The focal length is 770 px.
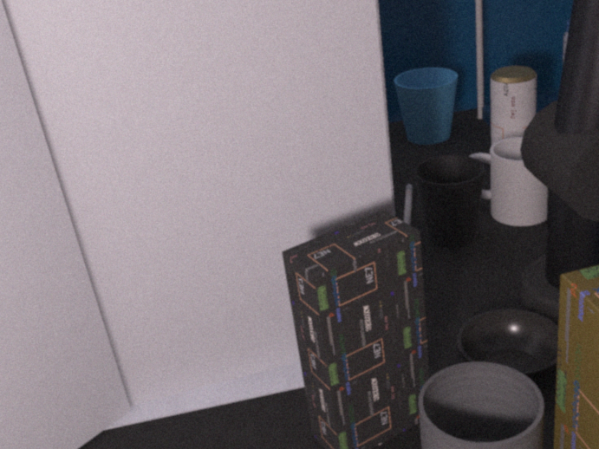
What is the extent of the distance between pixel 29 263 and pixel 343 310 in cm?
23.2

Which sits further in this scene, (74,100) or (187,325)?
(187,325)

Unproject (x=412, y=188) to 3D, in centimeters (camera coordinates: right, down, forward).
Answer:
(14.2, -4.5, 96.9)

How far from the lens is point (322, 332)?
52.4 cm

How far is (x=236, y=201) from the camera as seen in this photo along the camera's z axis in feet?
2.016

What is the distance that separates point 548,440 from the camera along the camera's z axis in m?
0.578

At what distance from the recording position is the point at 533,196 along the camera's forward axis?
84.3 cm

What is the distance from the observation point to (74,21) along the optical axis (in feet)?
1.730

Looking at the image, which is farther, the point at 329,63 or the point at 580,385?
the point at 329,63

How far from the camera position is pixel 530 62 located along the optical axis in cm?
120.5

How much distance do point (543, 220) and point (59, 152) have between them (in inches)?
21.36

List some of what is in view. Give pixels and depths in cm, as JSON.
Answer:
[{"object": "mug", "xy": [513, 185], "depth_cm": 84.0}, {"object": "bowl", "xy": [511, 341], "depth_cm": 67.4}, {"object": "cup", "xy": [426, 103], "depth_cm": 105.3}, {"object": "pen", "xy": [407, 204], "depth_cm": 92.4}]

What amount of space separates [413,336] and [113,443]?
268mm

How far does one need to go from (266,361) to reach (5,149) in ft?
0.959

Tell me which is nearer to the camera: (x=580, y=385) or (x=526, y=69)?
(x=580, y=385)

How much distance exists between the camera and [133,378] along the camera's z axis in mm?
665

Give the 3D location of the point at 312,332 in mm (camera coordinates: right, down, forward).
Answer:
(9, 76, 539)

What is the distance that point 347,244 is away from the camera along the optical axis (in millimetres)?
531
